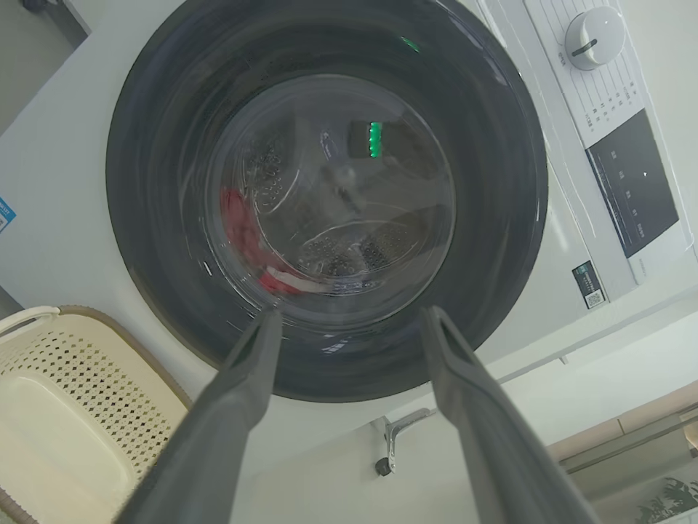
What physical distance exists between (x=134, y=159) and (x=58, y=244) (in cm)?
16.3

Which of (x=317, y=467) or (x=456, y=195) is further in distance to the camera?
(x=317, y=467)

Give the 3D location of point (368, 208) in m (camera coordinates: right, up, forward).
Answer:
(0.024, 0.067, 0.453)

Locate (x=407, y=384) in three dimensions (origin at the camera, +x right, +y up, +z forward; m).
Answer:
(0.073, -0.153, 0.438)

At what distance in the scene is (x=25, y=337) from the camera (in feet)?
1.219

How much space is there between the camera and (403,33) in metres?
0.347

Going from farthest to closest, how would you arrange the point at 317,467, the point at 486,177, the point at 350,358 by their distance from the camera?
1. the point at 317,467
2. the point at 350,358
3. the point at 486,177

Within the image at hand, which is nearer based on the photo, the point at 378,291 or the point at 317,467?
the point at 378,291

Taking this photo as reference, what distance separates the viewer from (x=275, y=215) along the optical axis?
18.48 inches

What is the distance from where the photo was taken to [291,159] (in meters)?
0.440

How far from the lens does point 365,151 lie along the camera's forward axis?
0.429 metres

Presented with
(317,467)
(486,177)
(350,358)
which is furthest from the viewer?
(317,467)

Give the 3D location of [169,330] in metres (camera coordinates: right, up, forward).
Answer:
(-0.216, -0.083, 0.421)

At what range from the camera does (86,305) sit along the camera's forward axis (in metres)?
0.445

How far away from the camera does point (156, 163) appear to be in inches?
15.05

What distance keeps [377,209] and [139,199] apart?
27.3cm

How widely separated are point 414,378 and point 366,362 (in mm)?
63

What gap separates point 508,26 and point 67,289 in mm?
597

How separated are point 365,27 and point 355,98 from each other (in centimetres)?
7.4

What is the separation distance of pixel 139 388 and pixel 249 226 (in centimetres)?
26.7

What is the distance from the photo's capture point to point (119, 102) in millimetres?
356

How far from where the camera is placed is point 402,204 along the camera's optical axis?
1.443 ft

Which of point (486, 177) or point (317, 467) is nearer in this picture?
point (486, 177)
